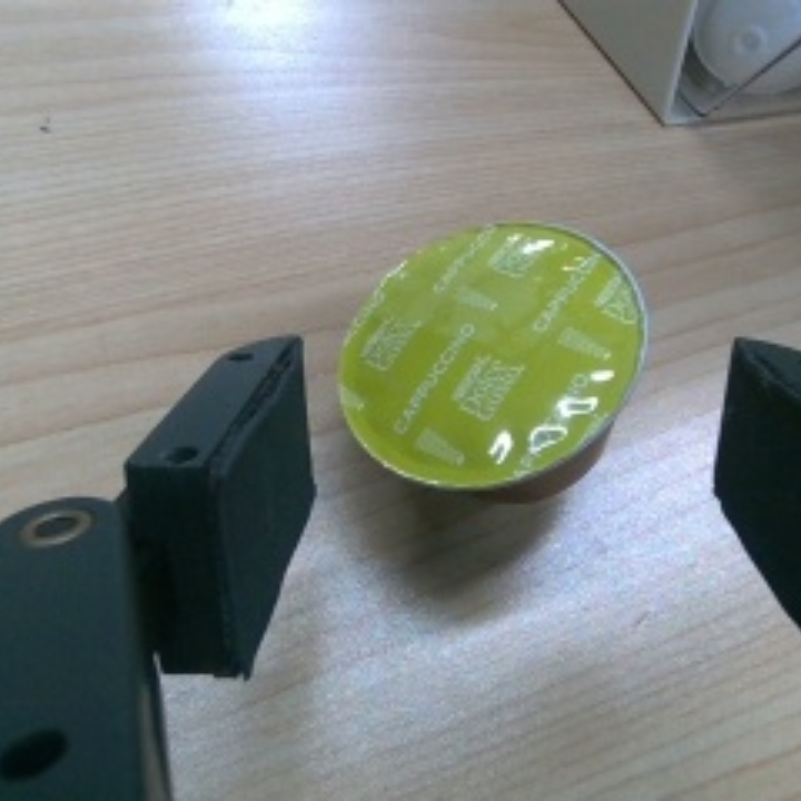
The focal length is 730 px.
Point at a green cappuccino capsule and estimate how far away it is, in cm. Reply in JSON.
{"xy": [492, 355], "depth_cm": 11.8}
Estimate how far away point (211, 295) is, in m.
0.162
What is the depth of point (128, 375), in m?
0.148
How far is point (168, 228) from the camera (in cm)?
17.2
